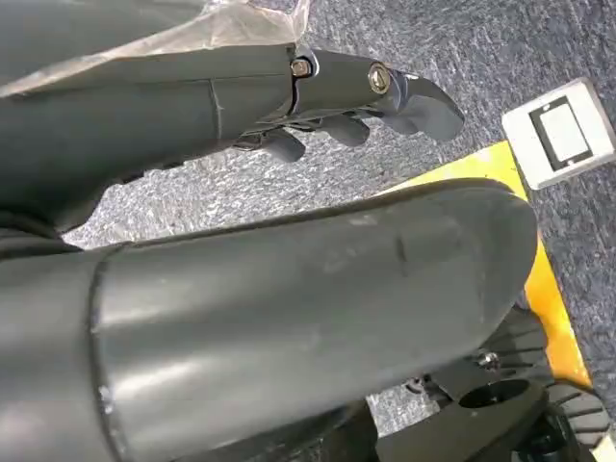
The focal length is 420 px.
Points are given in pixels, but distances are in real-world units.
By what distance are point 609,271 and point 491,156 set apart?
192mm

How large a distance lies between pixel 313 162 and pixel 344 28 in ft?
0.61

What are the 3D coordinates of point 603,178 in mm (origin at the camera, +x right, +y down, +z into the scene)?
(336, -60, 450)

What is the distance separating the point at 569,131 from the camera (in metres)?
0.46

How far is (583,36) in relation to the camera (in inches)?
17.53

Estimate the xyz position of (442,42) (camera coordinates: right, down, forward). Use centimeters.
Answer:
(16.9, -23.6, 51.3)

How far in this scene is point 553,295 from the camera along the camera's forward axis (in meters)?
0.47

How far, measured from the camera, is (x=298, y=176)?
2.067ft

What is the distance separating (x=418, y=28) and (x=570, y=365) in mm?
454

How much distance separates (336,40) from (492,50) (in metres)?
0.20

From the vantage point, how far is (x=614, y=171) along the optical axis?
445 millimetres

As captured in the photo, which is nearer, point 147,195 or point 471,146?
point 471,146

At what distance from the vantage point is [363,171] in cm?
58.2

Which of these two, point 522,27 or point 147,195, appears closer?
point 522,27

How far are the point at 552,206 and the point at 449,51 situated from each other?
230 mm

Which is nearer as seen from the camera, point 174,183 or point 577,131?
point 577,131

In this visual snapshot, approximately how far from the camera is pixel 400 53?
537mm

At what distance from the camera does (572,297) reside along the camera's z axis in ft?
1.57

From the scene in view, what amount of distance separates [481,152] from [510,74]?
9.7 centimetres

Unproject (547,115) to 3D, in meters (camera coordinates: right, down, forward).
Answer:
(0.279, -0.134, 0.466)

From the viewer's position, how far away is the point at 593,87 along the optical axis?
1.471ft
